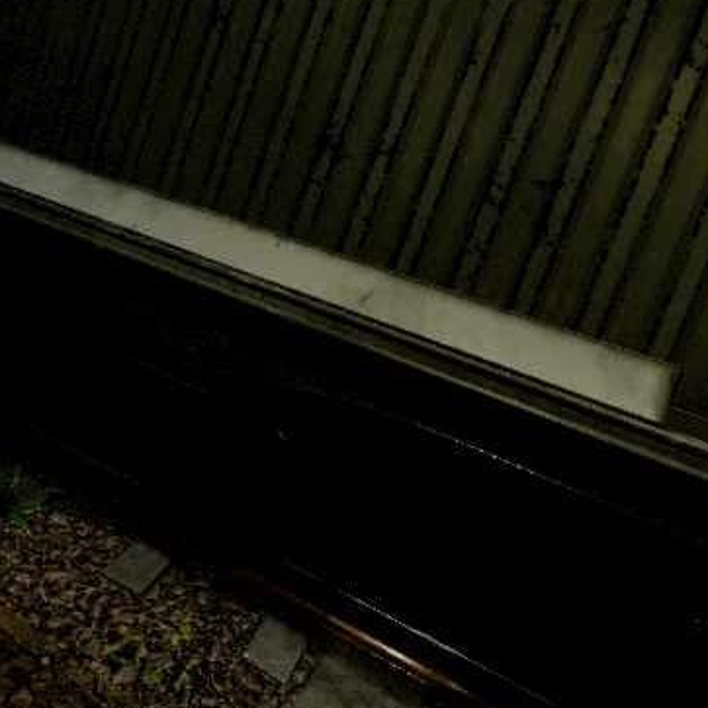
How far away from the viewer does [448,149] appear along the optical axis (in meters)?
2.98

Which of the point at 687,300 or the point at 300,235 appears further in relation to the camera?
the point at 300,235

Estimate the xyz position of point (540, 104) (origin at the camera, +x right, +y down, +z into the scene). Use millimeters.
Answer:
(813, -1127, 2879)

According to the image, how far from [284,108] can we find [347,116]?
343mm

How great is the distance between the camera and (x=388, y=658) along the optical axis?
3.05 metres

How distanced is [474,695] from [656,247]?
2115 mm

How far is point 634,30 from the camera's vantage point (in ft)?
9.12

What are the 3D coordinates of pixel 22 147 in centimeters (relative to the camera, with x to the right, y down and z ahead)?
(-203, -127, 351)

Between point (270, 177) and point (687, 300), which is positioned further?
point (270, 177)

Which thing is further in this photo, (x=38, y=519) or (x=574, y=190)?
(x=38, y=519)

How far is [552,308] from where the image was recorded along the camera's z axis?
116 inches

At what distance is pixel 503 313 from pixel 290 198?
1.20m

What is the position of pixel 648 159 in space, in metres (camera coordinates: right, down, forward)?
(1.21, -0.83, 2.79)

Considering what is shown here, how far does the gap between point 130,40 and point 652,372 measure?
316 cm

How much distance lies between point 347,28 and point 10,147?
215 centimetres

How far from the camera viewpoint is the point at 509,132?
9.56 feet

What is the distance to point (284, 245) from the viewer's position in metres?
3.11

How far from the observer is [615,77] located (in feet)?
9.21

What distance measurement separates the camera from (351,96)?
3.07 m

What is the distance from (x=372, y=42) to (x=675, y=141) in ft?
4.65

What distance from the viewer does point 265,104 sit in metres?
3.21

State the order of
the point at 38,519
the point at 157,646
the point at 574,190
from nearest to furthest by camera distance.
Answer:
the point at 157,646 → the point at 574,190 → the point at 38,519

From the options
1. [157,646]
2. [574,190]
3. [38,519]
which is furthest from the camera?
[38,519]
